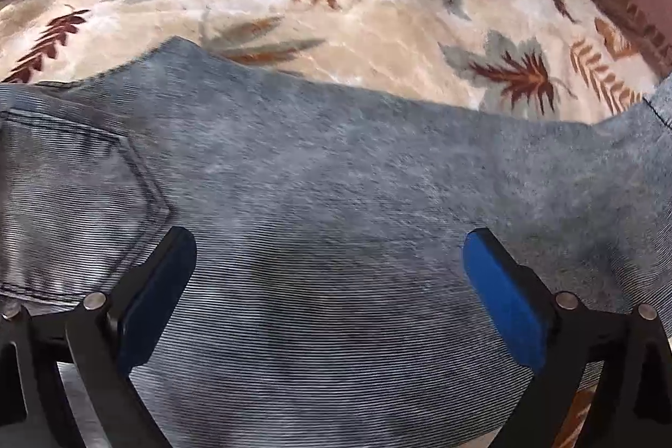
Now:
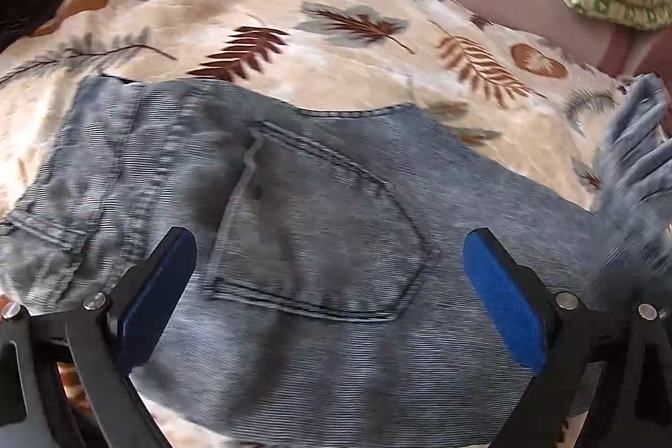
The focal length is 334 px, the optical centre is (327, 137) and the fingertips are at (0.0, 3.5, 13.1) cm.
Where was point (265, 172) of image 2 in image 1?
out of view
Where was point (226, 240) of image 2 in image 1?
out of view
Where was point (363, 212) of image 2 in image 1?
[84, 177]
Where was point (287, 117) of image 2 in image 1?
[26, 98]
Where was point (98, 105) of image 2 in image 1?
out of view
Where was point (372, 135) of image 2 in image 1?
[126, 86]
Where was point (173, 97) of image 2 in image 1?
out of view
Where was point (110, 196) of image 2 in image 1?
out of view
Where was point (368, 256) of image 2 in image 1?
[77, 228]
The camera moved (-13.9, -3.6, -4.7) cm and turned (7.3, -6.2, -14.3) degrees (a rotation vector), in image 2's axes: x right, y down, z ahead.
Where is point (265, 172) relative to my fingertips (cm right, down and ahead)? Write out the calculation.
In image 1: out of view, so can't triangulate
Depth ≈ 18.4 cm
Right of the camera = (x - centre x) * depth / focal length = (265 - 327) * 18.4 / 334 = -3.4 cm
Down from the camera = (y - centre y) * depth / focal length = (172 - 137) * 18.4 / 334 = 1.9 cm
From the fingertips = (right, down, depth) - fingertips = (-3.4, 1.9, 18.4) - (0.0, 3.5, 13.1) = (-3.4, -1.6, 5.3) cm
Would closing now pinch that exact spot? no
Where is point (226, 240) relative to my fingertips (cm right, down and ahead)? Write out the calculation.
In image 1: out of view, so can't triangulate
Depth ≈ 14.1 cm
Right of the camera ≈ -4.6 cm
Down from the camera ≈ 4.6 cm
From the fingertips = (right, down, depth) - fingertips = (-4.6, 4.6, 14.1) - (0.0, 3.5, 13.1) = (-4.6, 1.1, 1.0) cm
Would closing now pinch that exact spot? maybe
